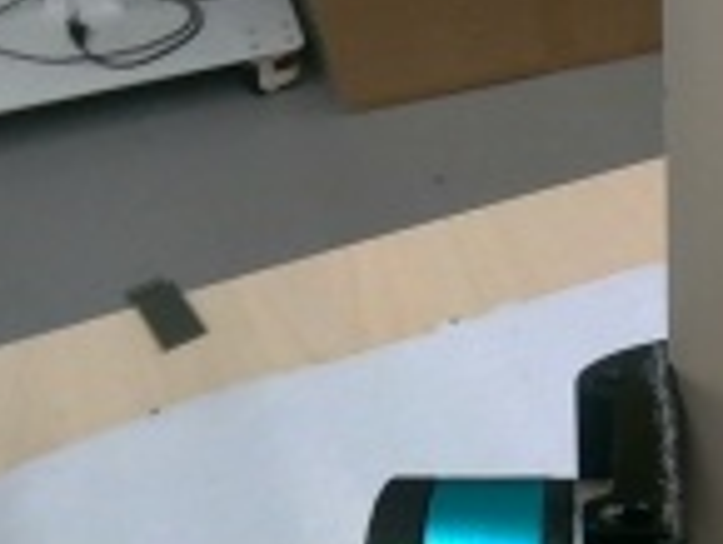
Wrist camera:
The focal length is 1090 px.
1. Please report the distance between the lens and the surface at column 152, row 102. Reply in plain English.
It's about 2.11 meters away.
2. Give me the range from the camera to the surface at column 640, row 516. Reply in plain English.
Its depth is about 0.07 meters.
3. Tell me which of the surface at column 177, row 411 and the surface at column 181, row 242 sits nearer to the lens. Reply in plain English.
the surface at column 177, row 411
